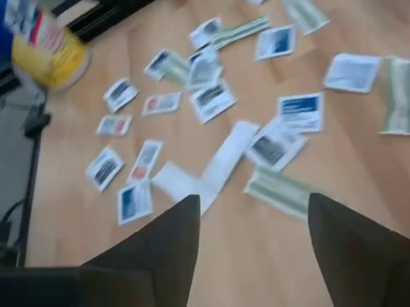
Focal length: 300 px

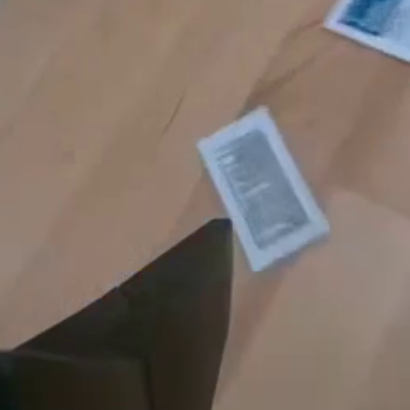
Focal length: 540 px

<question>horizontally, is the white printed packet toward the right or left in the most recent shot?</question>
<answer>right</answer>
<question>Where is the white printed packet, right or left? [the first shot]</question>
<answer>right</answer>
